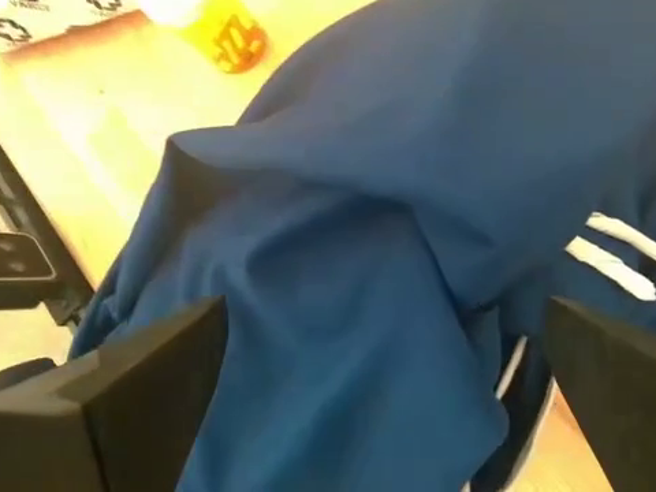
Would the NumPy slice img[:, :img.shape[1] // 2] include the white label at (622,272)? no
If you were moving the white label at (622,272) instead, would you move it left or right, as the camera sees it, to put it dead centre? left
